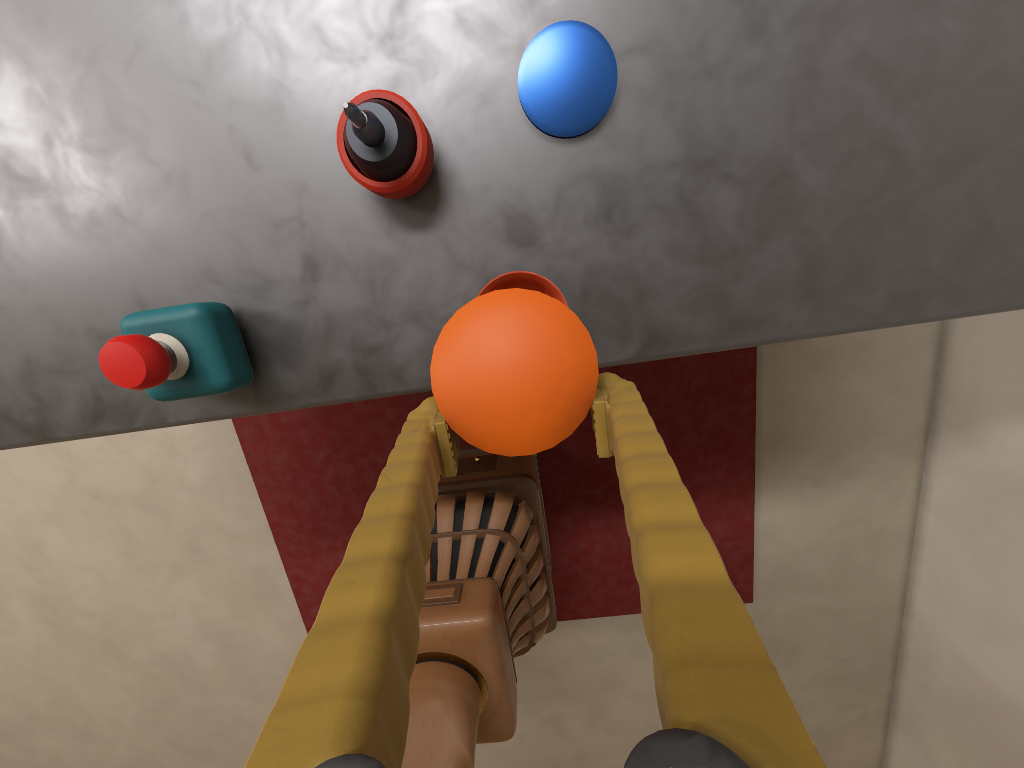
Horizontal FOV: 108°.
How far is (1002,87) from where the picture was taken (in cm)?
39.1

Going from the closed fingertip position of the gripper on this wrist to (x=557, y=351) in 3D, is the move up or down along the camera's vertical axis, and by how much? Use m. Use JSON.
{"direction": "up", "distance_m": 0.037}

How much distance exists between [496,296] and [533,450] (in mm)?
83

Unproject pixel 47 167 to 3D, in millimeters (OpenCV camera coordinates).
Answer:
(-544, -254, 435)

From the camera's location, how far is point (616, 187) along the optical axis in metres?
0.425

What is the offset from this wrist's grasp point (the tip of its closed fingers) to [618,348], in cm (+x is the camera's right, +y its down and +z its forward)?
(12.8, -6.6, 23.8)

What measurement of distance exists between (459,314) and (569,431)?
0.085 meters

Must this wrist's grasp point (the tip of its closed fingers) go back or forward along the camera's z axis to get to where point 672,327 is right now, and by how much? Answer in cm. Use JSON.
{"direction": "forward", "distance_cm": 23.0}

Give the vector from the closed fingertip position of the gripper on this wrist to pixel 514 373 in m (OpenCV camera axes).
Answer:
(-0.005, -0.026, -0.045)

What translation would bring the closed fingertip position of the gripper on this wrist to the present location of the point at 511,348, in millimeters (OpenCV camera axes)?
(-7, -39, -44)

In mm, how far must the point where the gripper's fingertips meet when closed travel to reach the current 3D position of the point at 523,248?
279

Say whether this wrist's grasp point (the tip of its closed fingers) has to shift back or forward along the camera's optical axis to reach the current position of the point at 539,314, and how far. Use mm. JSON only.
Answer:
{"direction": "back", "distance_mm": 43}

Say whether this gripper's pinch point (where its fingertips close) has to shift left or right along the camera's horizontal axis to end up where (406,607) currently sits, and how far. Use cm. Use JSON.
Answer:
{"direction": "left", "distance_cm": 3.4}

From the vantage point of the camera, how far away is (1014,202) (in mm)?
417

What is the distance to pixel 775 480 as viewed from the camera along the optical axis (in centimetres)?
143.3

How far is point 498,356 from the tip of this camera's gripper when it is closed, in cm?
5.8

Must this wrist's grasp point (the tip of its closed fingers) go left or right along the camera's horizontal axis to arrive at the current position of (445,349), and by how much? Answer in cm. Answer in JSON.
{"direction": "left", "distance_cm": 4.2}

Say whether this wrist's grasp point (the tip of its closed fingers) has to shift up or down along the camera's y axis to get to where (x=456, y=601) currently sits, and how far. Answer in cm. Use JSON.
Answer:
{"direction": "down", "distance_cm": 44.5}

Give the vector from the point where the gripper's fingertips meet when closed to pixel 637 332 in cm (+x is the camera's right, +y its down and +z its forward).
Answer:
(15.0, -8.6, 23.2)

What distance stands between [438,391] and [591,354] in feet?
0.272
